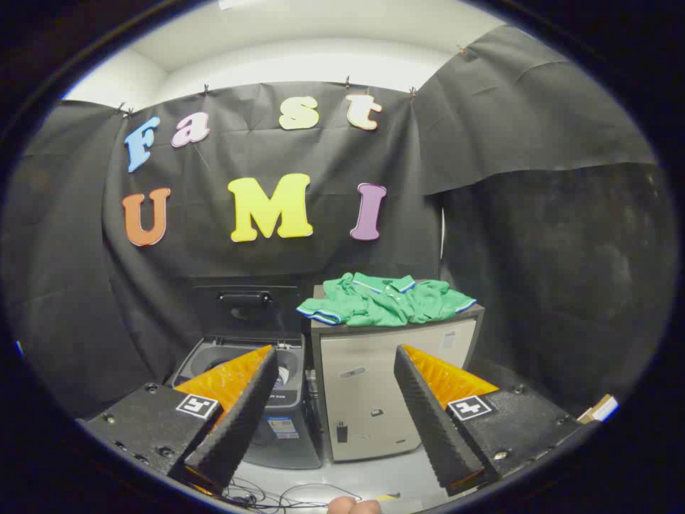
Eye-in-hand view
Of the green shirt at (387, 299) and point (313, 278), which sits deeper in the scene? point (313, 278)
